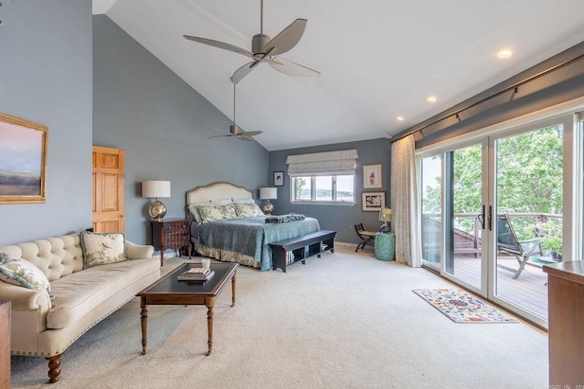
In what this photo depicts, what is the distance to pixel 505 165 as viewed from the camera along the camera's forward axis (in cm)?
313

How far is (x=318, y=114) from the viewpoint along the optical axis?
589 centimetres

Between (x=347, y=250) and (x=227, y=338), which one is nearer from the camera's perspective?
(x=227, y=338)

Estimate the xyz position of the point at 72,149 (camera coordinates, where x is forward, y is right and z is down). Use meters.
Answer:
(3.31, -2.61, -0.54)

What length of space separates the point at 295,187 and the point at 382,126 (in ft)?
9.85

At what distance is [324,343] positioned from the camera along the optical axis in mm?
2409

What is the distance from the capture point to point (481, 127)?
3344mm

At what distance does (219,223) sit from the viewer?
209 inches

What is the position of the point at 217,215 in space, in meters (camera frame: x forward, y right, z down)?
(5.82, -1.54, 0.43)

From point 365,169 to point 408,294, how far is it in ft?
11.3

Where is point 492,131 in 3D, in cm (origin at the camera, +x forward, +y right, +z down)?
(313, 220, -70)

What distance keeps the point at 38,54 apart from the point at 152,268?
8.25ft

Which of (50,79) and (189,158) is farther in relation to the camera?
(189,158)

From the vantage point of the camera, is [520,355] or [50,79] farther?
[50,79]

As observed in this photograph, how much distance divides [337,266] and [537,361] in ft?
9.65

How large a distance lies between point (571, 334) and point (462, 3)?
2480 millimetres

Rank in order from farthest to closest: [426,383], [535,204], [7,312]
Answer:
[535,204] > [426,383] > [7,312]

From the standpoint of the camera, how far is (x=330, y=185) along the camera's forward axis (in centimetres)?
721

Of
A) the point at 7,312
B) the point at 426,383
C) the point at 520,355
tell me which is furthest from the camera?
the point at 520,355

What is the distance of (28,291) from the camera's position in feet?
6.30

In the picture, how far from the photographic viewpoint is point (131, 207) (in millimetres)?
4968

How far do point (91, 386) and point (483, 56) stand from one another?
423 centimetres

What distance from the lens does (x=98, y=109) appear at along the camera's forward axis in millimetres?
4531
